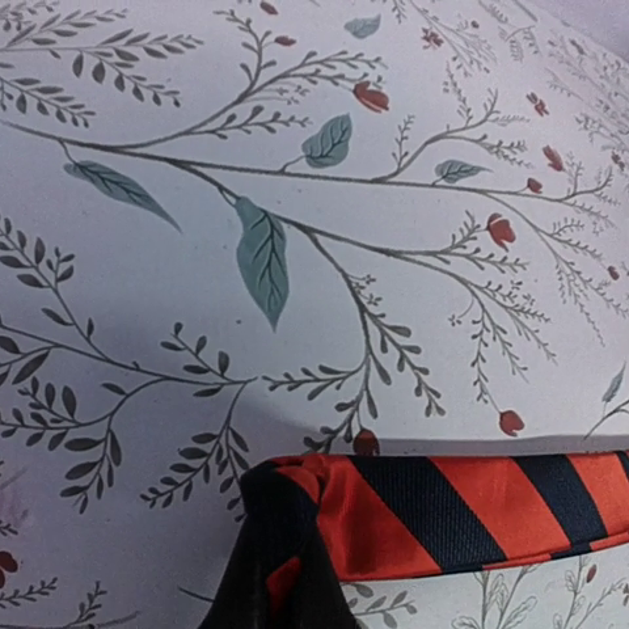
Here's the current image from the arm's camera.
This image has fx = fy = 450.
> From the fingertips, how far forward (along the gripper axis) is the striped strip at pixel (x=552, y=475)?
30 mm
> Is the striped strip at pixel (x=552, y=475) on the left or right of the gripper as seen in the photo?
right
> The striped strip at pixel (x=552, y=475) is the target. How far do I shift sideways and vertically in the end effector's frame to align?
right: 96 mm, then down: 22 mm
